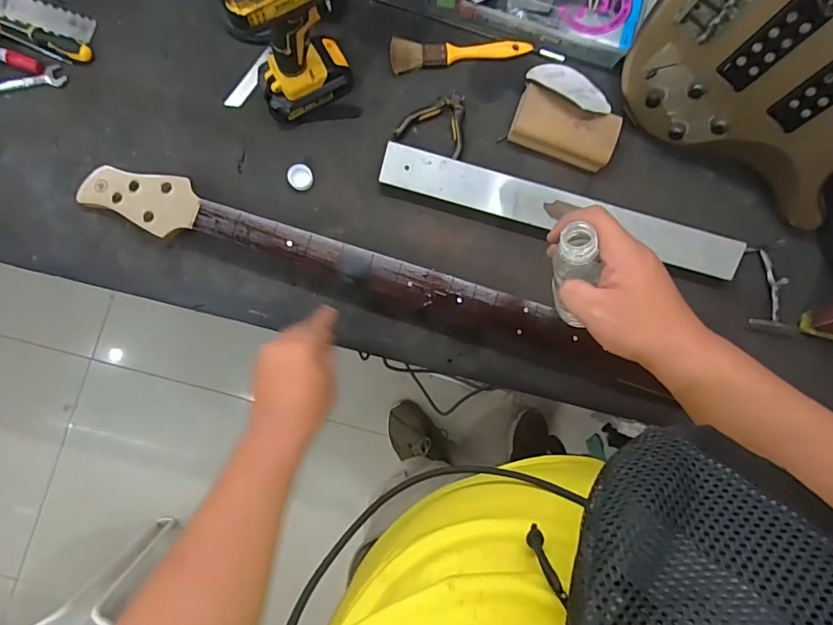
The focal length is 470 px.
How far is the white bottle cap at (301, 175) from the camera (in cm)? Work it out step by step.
Edges: (300, 163), (300, 192)
Physical span across the view ≈ 3.8 cm
Span in the image = 192 - 163 = 29 px
Distance = focal length * physical span / span in the image = 470 * 3.8 / 29 = 61.6 cm
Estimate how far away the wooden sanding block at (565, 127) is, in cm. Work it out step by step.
Edges: (516, 110), (614, 148)
Physical span across the view ≈ 14.0 cm
Span in the image = sqrt((614 - 516)^2 + (148 - 110)^2) = 105 px
Distance = focal length * physical span / span in the image = 470 * 14.0 / 105 = 62.7 cm
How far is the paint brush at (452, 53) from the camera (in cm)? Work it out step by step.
Edges: (389, 45), (533, 50)
Physical span across the view ≈ 19.5 cm
Span in the image = sqrt((533 - 389)^2 + (50 - 45)^2) = 144 px
Distance = focal length * physical span / span in the image = 470 * 19.5 / 144 = 63.6 cm
